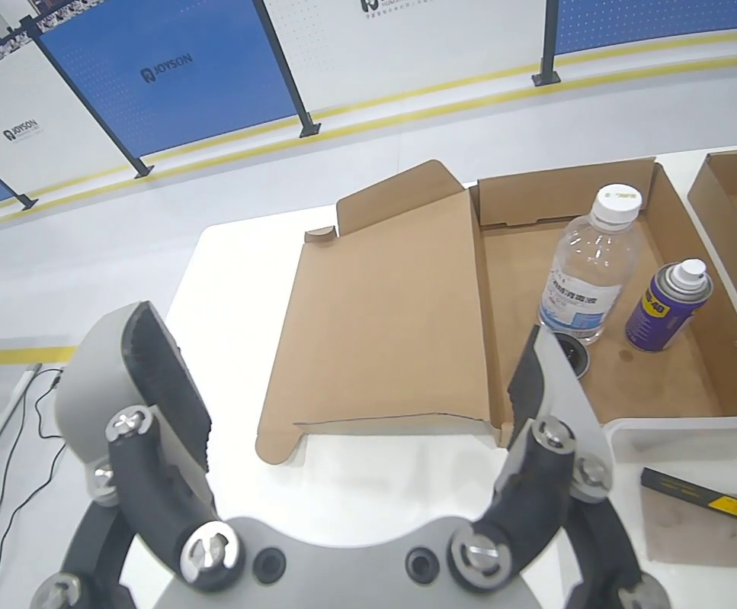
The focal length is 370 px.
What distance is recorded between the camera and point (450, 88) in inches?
89.90

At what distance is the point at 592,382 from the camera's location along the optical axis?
377 mm

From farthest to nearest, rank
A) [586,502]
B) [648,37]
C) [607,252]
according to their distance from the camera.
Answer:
[648,37], [607,252], [586,502]

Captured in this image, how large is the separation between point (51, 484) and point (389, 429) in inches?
63.07

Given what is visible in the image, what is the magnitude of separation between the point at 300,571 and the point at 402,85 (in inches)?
104.19

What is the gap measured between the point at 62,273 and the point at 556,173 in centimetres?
286.2

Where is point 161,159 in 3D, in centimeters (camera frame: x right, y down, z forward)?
(-164.0, -115.6, 276.4)

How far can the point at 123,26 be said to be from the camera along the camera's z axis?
6.600 feet

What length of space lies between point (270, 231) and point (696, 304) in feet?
1.877

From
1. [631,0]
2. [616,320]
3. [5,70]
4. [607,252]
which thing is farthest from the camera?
[5,70]

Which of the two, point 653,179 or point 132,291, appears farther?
point 132,291

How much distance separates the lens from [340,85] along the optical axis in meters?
2.294

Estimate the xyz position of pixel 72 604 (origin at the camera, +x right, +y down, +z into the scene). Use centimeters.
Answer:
(-5.5, 5.6, 5.9)

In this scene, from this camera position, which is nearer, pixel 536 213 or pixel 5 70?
pixel 536 213

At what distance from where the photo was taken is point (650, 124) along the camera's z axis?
1.715m

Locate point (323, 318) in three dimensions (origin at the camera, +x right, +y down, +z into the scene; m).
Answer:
(-0.059, 0.019, 0.484)

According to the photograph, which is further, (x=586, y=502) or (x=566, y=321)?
(x=566, y=321)

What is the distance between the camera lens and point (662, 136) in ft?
5.409

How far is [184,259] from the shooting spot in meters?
1.972

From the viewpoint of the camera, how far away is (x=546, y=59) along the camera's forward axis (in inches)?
80.99

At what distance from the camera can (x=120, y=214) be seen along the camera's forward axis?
2.478m

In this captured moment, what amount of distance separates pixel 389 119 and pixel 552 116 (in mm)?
915

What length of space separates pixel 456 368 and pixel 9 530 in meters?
1.826
